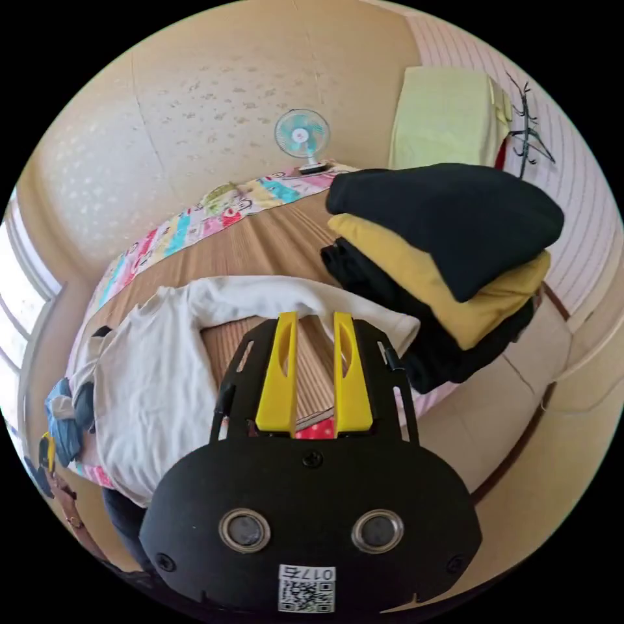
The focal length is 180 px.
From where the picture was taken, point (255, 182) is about 1.371 meters away.
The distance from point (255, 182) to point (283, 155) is 0.399 meters.
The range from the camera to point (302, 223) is 0.706 meters.
